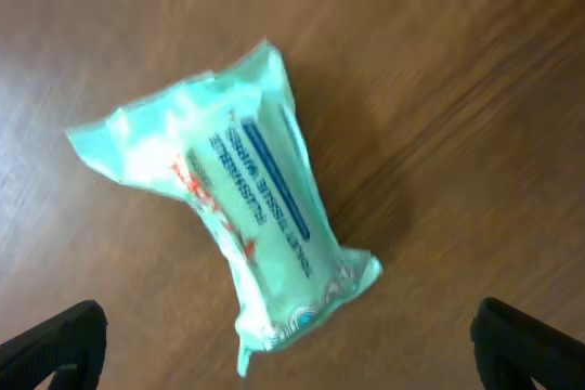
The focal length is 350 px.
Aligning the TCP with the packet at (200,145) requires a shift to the left.
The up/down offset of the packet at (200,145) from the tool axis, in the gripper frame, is four centimetres up.
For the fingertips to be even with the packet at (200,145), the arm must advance four centimetres.
